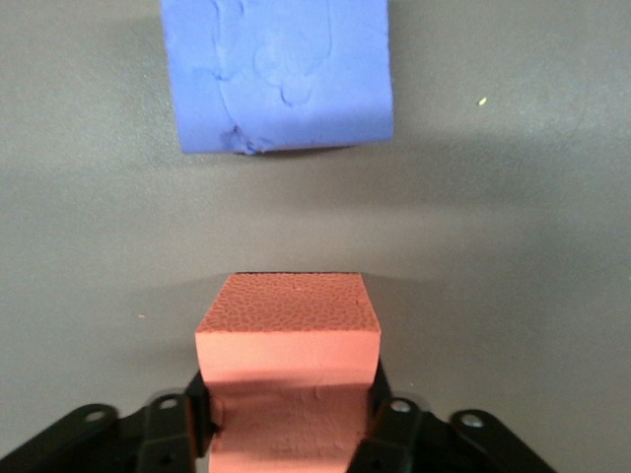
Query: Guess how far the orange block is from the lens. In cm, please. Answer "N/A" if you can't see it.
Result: 12.0
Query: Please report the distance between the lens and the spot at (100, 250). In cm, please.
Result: 17.2
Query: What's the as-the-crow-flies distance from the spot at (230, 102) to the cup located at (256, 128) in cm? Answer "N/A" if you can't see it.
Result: N/A
